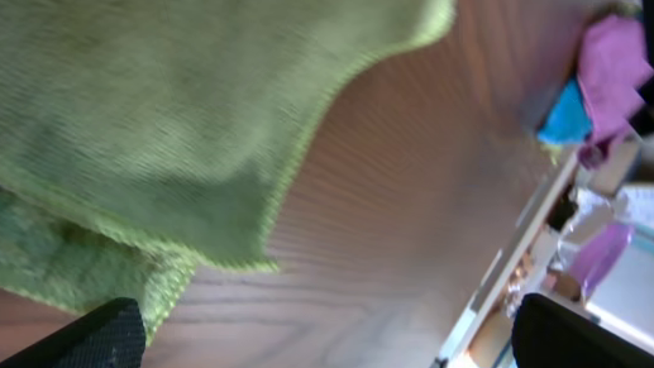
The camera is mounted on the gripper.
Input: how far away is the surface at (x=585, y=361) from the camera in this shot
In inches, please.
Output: Somewhere near 2.6in.
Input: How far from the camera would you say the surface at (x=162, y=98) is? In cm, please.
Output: Somewhere near 10.1cm.
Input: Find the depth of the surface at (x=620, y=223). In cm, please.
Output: About 152.5cm.
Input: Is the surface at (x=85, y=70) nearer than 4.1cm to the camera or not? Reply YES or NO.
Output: NO
